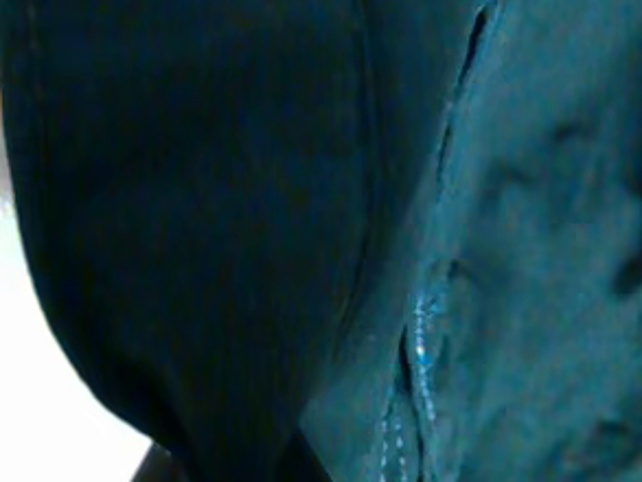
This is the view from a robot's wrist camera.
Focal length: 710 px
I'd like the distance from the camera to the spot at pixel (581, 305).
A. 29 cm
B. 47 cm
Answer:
A.
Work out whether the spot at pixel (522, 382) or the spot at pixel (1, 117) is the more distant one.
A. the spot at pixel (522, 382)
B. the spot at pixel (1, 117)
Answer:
A.
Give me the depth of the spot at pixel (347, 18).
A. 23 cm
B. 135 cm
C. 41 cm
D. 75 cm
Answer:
A.
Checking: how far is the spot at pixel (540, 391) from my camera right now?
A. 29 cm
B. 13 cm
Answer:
A.
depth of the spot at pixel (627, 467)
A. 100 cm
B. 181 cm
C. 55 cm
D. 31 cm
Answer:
D.
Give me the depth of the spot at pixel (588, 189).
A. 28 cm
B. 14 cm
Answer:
A.
